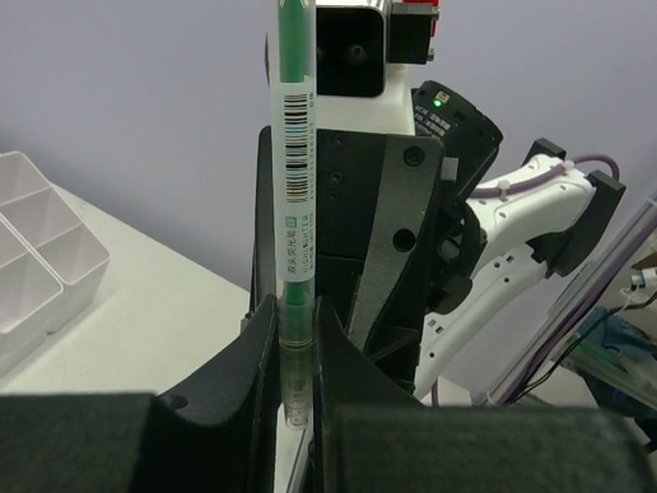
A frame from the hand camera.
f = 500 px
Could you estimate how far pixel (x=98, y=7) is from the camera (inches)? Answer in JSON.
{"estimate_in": 29.1}
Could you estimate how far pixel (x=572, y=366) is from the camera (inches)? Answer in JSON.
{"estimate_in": 50.0}
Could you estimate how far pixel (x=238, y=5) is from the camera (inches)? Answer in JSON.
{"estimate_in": 27.9}
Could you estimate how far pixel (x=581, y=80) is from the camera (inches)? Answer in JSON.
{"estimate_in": 26.5}
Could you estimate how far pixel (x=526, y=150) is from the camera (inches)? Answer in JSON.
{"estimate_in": 28.1}
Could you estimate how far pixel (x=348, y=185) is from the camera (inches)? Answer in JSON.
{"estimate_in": 7.7}
